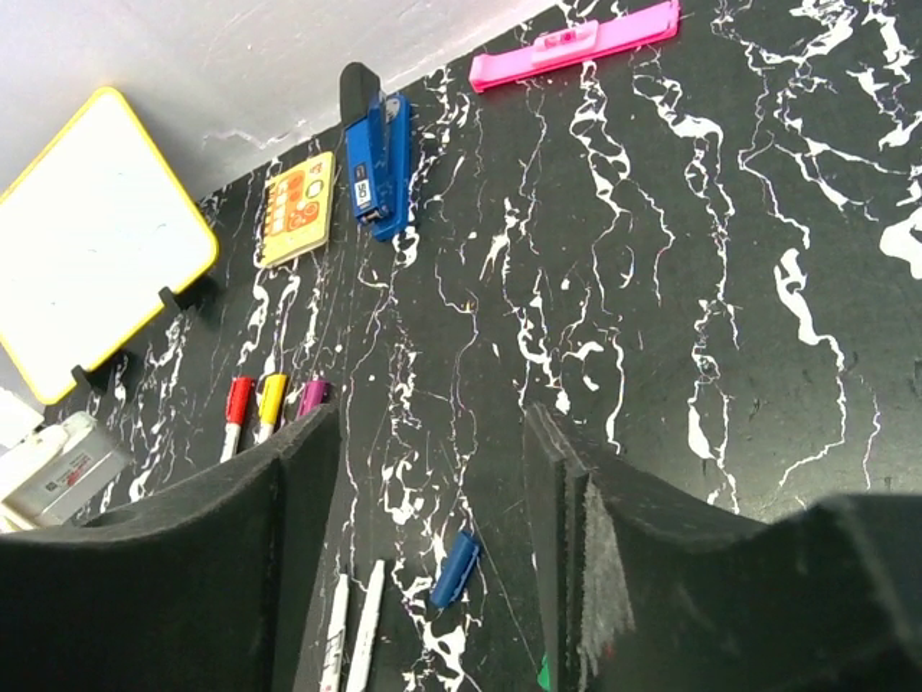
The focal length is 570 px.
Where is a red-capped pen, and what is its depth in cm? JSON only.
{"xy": [235, 411], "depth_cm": 46.9}
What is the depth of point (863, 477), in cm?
23.6
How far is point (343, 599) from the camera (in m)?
0.350
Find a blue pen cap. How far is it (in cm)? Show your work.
Pixel: (463, 558)
Edges: (439, 608), (472, 537)
Span in the image = √((472 - 439)² + (608 - 537)²) = 78 px
Actual span ≈ 4.2 cm
Distance from the camera = focal length × actual span / span in the image = 570 × 4.2 / 78 = 30.7 cm
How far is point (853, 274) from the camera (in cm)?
26.5
